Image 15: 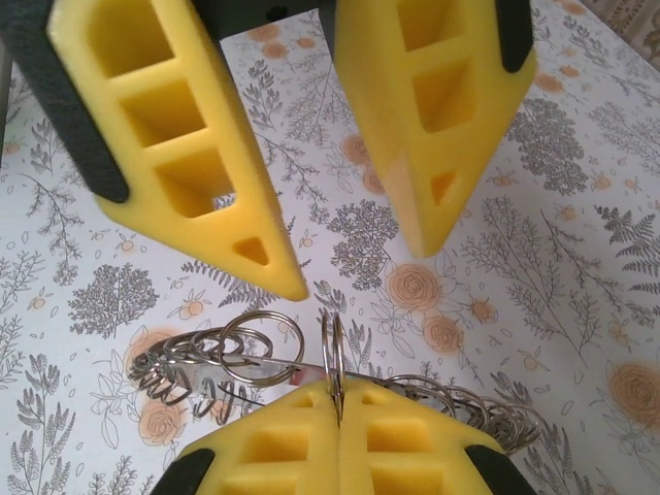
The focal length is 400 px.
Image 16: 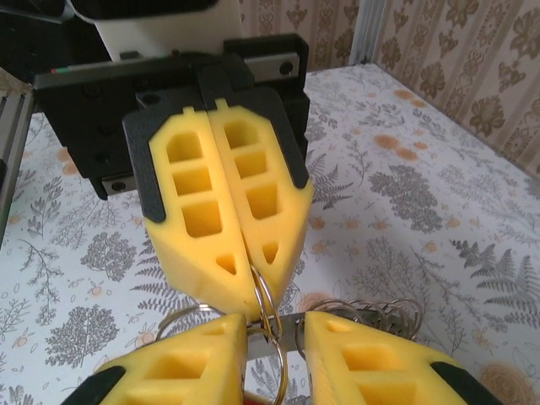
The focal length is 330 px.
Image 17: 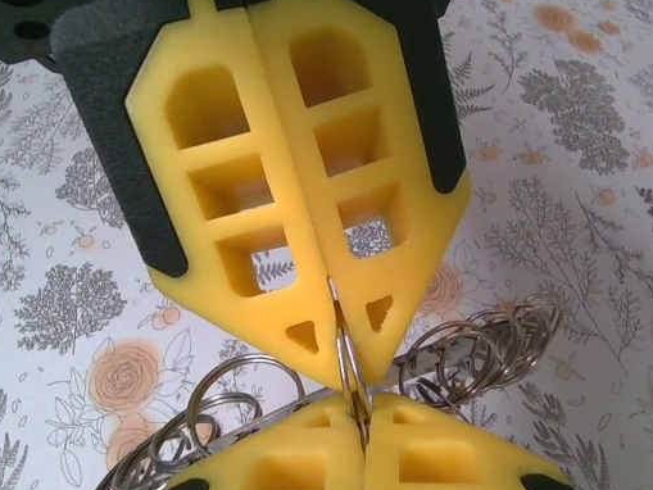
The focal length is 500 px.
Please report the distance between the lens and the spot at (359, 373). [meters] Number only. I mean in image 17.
0.084

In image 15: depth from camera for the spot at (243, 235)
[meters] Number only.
0.070

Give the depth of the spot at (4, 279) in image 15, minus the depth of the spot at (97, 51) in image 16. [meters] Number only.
0.115

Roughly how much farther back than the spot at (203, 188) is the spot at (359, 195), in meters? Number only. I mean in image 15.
0.276

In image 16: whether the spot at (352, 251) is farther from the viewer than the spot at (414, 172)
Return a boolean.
false

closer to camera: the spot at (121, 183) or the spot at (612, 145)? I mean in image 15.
spot at (121, 183)

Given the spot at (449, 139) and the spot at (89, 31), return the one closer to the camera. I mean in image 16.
spot at (89, 31)

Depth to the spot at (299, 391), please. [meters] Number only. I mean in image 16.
0.279

